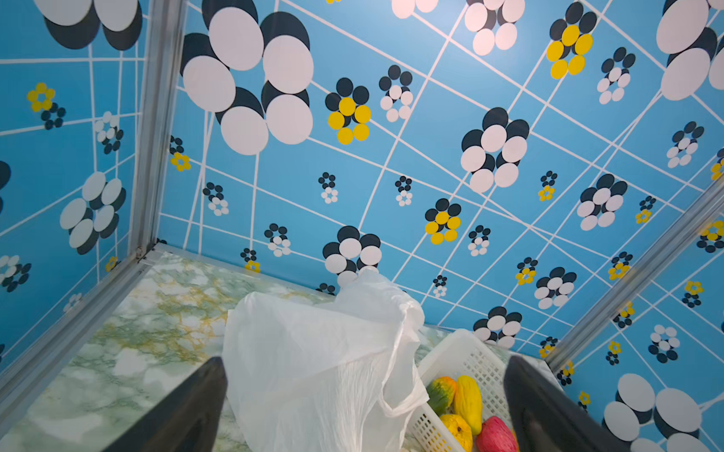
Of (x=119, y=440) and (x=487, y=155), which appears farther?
(x=487, y=155)

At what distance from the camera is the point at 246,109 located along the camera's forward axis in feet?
1.770

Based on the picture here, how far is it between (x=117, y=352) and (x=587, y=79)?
95.7 centimetres

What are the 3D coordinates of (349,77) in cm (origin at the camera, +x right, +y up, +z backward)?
(-2.4, 26.6, -52.5)

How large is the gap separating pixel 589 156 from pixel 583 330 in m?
0.520

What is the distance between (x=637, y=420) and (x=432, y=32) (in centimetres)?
97.6

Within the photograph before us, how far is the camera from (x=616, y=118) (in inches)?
23.48

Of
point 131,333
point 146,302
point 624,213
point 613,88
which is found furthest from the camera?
point 624,213

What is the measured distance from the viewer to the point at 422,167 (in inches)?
24.61

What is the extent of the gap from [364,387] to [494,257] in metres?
0.563

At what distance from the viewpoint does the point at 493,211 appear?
0.689m

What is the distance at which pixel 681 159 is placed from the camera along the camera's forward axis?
646mm

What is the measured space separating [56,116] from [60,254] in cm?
21.1

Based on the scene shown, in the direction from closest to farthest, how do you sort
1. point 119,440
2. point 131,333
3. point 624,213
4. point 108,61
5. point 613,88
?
1. point 119,440
2. point 108,61
3. point 131,333
4. point 613,88
5. point 624,213

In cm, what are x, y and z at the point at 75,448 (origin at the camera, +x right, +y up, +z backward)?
(-34.6, -25.0, -36.3)

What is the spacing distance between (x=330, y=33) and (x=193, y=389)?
54.6 centimetres

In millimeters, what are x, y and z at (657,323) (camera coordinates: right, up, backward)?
(749, -231, -733)

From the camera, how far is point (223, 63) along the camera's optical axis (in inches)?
19.64

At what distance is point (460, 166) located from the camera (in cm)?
62.9

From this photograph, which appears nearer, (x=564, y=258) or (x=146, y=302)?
(x=146, y=302)

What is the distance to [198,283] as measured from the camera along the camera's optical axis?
0.605 m

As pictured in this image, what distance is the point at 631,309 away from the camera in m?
0.789

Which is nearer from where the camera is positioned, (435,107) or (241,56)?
(241,56)
